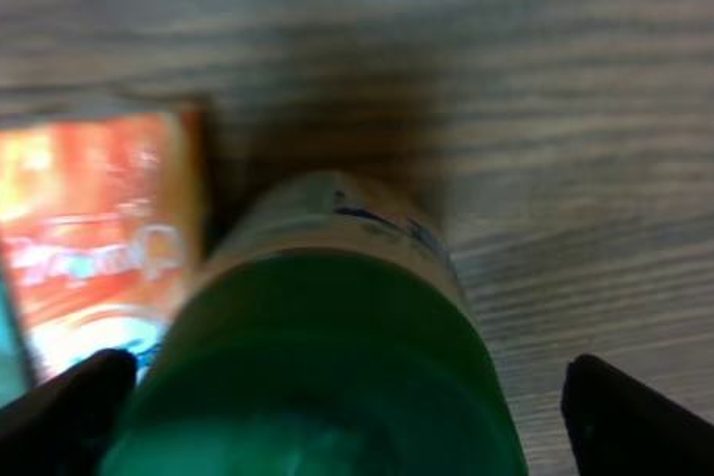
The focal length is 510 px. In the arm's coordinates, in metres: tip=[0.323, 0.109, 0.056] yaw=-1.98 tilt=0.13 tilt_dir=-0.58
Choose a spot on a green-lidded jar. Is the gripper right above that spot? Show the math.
Green-lidded jar: at (320, 376)
Spot straight below the gripper: (348, 247)
Error right in the picture ≈ -0.005 m
Error up in the picture ≈ 0.021 m (measured parallel to the ground, though from here the point appears below the landing spot)
Picture right, in the arm's axes = (cos(yaw), sin(yaw)) = (cos(-1.98), sin(-1.98)) = (-0.398, -0.917)
Picture up, in the arm's axes = (-sin(yaw), cos(yaw)) = (0.917, -0.398)
Move = error right × picture right + error up × picture up = -0.005 × (-0.398, -0.917) + 0.021 × (0.917, -0.398) = (0.021, -0.004) m
New position = tip + move = (0.323, 0.109) + (0.021, -0.004) = (0.344, 0.105) m
Distance to move = √(0.021² + (-0.004)²) = 0.021 m
Lined up (within 0.02 m)? 0.021 ≥ 0.02, so no
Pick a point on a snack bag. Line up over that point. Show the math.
Snack bag: at (91, 188)
Spot straight below the gripper: (348, 247)
Error right in the picture ≈ -0.063 m
Error up in the picture ≈ 0.026 m
Picture right, in the arm's axes = (cos(yaw), sin(yaw)) = (cos(-1.98), sin(-1.98)) = (-0.398, -0.917)
Picture up, in the arm's axes = (-sin(yaw), cos(yaw)) = (0.917, -0.398)
Move = error right × picture right + error up × picture up = -0.063 × (-0.398, -0.917) + 0.026 × (0.917, -0.398) = (0.049, 0.047) m
New position = tip + move = (0.323, 0.109) + (0.049, 0.047) = (0.372, 0.156) m
Distance to move = √(0.049² + 0.047²) = 0.068 m
Lined up before moving (within 0.02 m)? 0.068 ≥ 0.02, so no
